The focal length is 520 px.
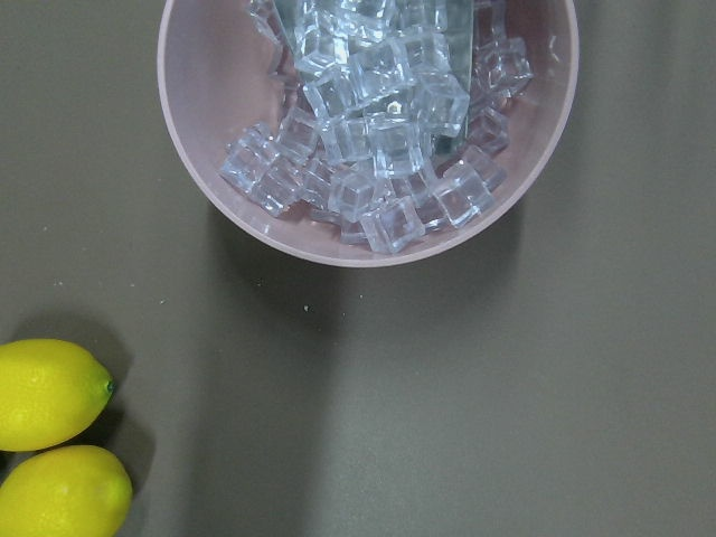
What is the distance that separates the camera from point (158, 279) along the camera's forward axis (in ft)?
1.157

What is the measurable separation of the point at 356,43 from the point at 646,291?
0.234m

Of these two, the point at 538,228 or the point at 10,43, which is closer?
the point at 538,228

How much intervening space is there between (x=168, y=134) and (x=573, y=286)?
28.7 cm

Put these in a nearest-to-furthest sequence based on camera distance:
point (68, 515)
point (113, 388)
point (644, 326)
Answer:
point (68, 515)
point (644, 326)
point (113, 388)

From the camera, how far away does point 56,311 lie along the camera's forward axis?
358mm

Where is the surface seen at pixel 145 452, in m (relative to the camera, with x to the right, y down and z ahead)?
(-0.145, 0.127, 0.352)

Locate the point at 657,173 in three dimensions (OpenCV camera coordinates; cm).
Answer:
(18.9, -5.9, 32.7)

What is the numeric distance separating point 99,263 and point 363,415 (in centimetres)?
20.8

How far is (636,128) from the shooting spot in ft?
1.077

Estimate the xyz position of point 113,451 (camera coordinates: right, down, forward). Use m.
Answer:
(-0.168, 0.127, 0.354)

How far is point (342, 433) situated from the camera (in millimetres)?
342

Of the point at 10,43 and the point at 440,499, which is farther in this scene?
the point at 10,43

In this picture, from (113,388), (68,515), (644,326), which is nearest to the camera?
(68,515)

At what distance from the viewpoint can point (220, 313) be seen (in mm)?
349

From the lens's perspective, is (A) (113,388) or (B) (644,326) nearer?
(B) (644,326)

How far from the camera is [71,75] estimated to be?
0.358 meters

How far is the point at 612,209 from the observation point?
32.9cm

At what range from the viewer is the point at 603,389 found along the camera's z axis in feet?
1.081

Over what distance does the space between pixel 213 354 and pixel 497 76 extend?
24.8cm

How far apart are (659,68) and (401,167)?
0.199 meters

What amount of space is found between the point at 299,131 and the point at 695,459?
317 millimetres

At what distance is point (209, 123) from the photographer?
11.31 inches
